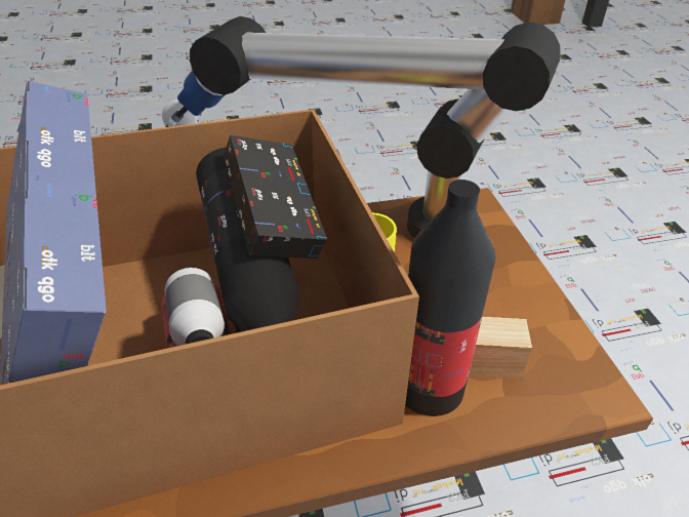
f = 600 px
### Is the box @ x=51, y=240 or the bottle @ x=448, y=301 the nearer one?
box

### Point x=620, y=153 — depth, in centimeters? A rough figure will do. Number only.
243

### How much further from the camera does point x=133, y=121 appear to be than point x=521, y=498, in centimeters? A rough figure will do. Number only.
124

### Need depth of point x=248, y=97 from the camera. [centimeters] A rough figure will do. Number only.
274

